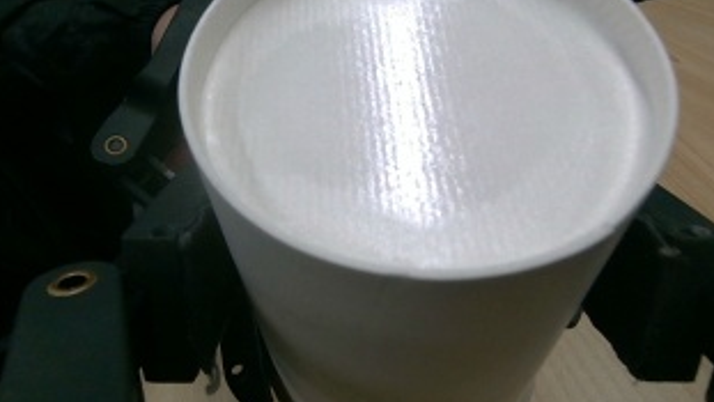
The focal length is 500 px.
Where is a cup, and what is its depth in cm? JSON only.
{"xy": [430, 99], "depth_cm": 6.7}
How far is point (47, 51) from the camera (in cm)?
25.8
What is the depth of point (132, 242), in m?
0.07
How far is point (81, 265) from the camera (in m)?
0.07
